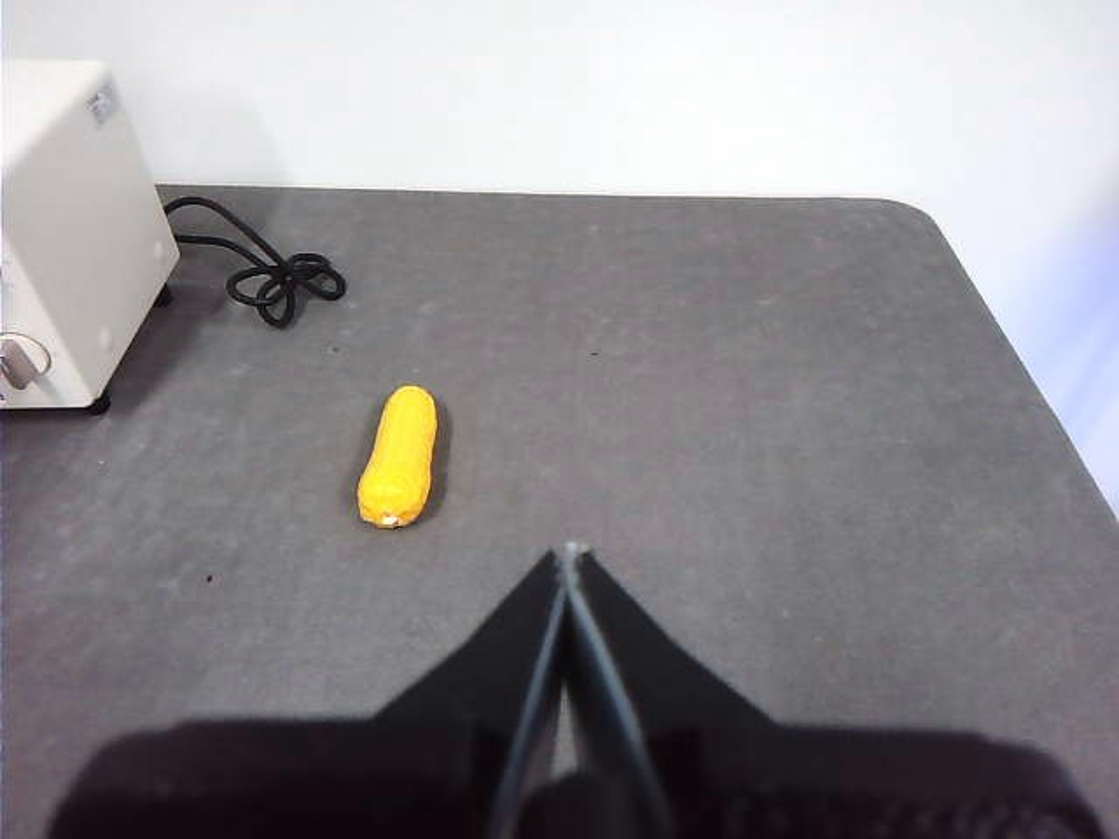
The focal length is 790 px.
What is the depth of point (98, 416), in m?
0.60
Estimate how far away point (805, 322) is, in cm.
72.2
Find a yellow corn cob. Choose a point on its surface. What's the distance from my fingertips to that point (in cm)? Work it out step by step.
Where the fingertips would meet: pixel (572, 568), depth ≈ 13.4 cm
Yellow corn cob: pixel (397, 458), depth ≈ 53.3 cm
Forward = object depth - fingertip depth = 53.3 - 13.4 = 39.9 cm
Right of the fingertips ≈ -11.9 cm
Down from the fingertips ≈ 0.3 cm
Straight-line distance = √(forward² + right² + down²) = √(39.9² + (-11.9)² + 0.3²) = 41.6 cm
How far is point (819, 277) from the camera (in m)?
0.78
